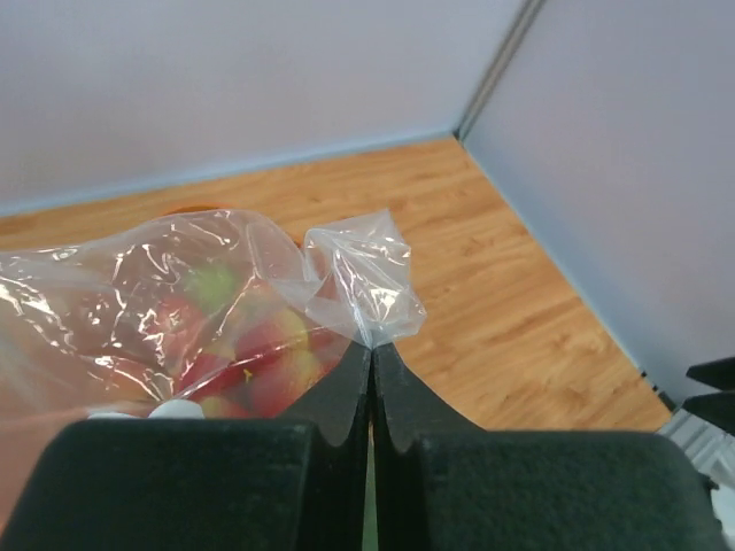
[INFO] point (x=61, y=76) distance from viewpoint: 521 millimeters
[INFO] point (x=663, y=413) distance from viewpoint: 766 millimeters
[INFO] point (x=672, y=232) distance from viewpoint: 748 millimeters
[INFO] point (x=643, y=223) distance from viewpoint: 783 millimeters
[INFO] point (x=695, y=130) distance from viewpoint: 675 millimeters
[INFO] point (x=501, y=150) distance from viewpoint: 985 millimeters
